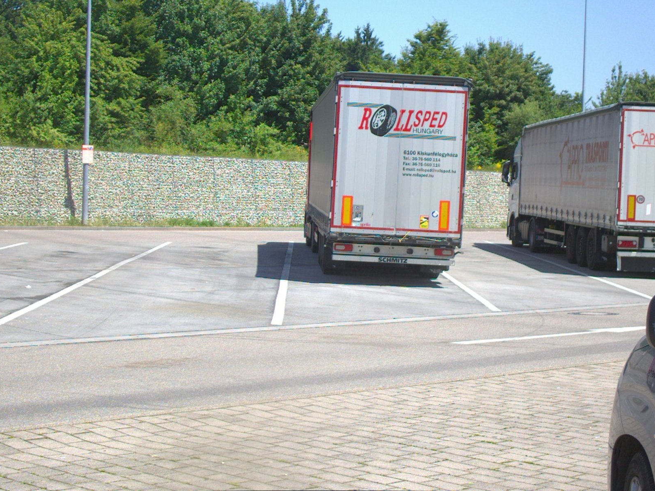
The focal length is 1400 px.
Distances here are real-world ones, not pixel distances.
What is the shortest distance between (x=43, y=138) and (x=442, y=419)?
42206 mm

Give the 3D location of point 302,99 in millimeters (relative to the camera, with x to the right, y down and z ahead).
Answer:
(-1057, -6141, 59423)

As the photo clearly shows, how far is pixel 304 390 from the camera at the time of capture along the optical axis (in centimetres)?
1170

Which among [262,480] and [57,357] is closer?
[262,480]

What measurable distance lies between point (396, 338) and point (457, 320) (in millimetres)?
3405

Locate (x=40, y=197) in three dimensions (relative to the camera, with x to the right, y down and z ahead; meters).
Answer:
(-9.68, -1.63, 47.14)

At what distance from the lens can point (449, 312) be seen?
22.2 metres

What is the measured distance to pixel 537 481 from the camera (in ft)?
25.1

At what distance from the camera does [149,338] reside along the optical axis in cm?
1681

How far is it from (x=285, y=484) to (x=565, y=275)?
25.4 meters

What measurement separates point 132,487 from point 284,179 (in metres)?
48.4

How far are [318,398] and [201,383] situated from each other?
1333mm

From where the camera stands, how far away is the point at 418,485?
7.36 m

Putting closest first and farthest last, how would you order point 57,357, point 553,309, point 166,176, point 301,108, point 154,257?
point 57,357, point 553,309, point 154,257, point 166,176, point 301,108

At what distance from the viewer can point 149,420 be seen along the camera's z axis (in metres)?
8.99

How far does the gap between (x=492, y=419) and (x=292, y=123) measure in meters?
50.5

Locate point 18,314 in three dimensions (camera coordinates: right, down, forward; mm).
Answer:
(-4183, 920, 18937)

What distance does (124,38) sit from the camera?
5579 centimetres

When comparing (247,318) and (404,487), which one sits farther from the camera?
(247,318)

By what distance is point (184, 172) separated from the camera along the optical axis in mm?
51775

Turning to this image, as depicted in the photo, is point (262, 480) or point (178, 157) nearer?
point (262, 480)

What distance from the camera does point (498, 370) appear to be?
13.6 meters

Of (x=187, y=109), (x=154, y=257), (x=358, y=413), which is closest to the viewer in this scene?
(x=358, y=413)
